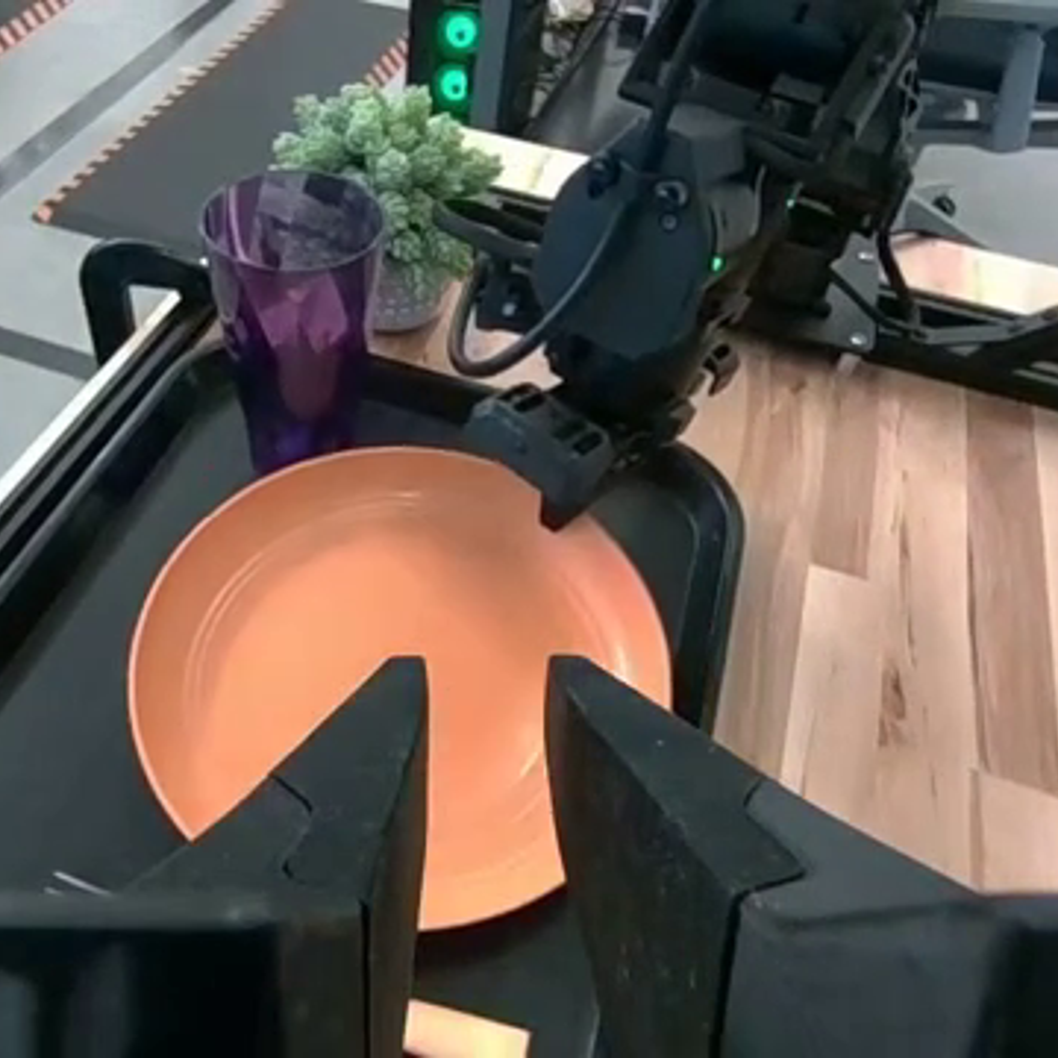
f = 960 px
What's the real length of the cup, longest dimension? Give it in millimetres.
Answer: about 151 millimeters
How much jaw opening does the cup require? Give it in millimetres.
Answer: about 75 millimeters
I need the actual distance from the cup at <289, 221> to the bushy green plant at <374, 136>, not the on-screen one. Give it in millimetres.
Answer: about 102 millimeters
